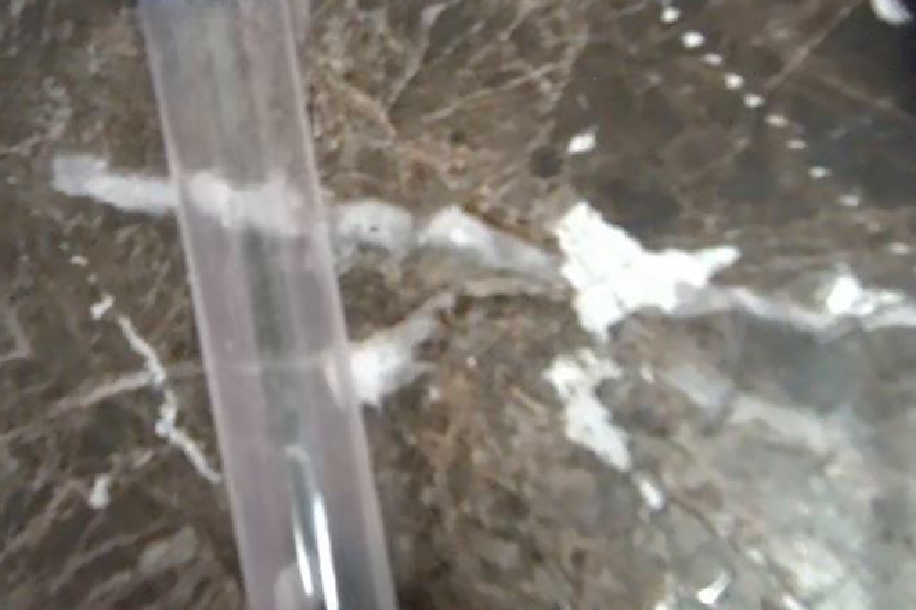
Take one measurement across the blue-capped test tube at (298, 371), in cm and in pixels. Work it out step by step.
Real size ≈ 1.6 cm
Opposite edges: (209, 388), (350, 362)
Size in the image = sqrt((350 - 209)^2 + (388 - 362)^2) = 143 px
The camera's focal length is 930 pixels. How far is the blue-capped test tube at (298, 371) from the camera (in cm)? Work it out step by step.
Distance from the camera = focal length * real size / size in the image = 930 * 1.6 / 143 = 10.4 cm
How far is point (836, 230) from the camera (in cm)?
9.6
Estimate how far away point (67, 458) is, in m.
0.105
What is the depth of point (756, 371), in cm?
9.6
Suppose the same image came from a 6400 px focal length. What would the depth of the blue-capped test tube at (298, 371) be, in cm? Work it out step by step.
Distance from the camera = focal length * real size / size in the image = 6400 * 1.6 / 143 = 71.6 cm
